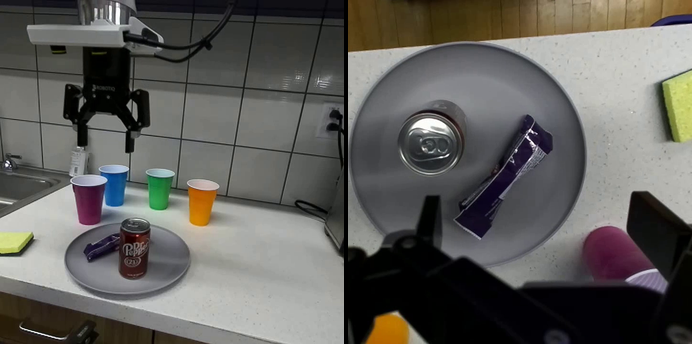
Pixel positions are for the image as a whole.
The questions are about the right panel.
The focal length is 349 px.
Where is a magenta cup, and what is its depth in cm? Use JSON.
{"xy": [612, 253], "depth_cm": 37.1}
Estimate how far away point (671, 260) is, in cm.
12.5
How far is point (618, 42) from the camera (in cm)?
36.6
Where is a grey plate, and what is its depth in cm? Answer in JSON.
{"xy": [543, 206], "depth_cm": 41.6}
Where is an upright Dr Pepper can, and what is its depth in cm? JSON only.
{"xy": [431, 143], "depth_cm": 29.0}
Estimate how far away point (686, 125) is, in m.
0.37
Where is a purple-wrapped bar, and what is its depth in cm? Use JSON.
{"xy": [504, 176], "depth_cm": 37.3}
